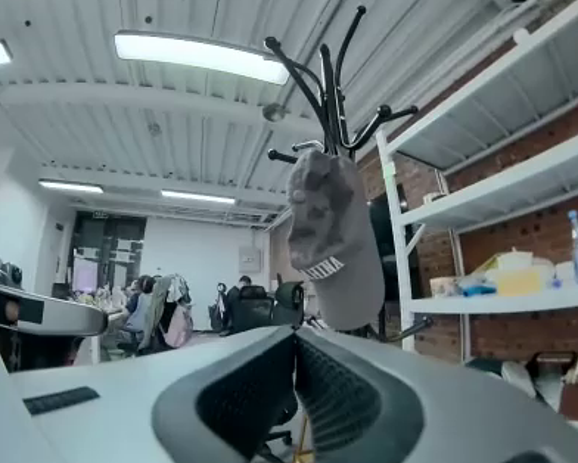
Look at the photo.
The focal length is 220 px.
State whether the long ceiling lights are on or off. The long ceiling lights are on.
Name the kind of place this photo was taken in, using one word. Office
For this image, determine the depth of the spot at pixel column 279, row 202. 4.13 meters.
How far into the scene is the spot at pixel column 258, row 218, counting from the camera? 4.65 meters.
Find the distance between the spot at pixel column 285, row 129 and the camera. 2.20 meters.
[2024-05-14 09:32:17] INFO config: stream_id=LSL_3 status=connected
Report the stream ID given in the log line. The stream ID is LSL_3.
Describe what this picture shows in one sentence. A grey cap hangs on a black coat rack beside white metal shelves, with people sitting at desks in the background of a room with a white corrugated ceiling.
